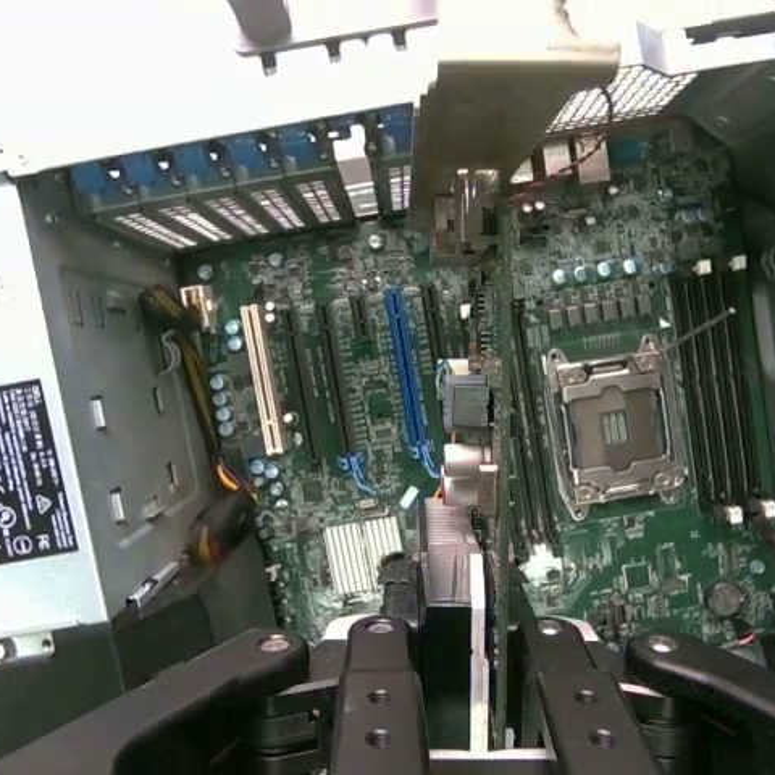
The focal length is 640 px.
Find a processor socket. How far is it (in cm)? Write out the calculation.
Position in the image: (615, 436)
Endpoints: (604, 359), (625, 498)
Apparent size = sqrt((625 - 604)^2 + (498 - 359)^2) = 141 px
Actual size: about 8.3 cm
Depth = focal length * actual size / apparent size = 640 * 8.3 / 141 = 37.7 cm
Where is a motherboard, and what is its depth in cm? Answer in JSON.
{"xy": [354, 351], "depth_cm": 37.2}
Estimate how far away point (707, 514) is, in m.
0.378
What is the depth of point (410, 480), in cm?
37.6
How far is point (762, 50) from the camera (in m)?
0.234
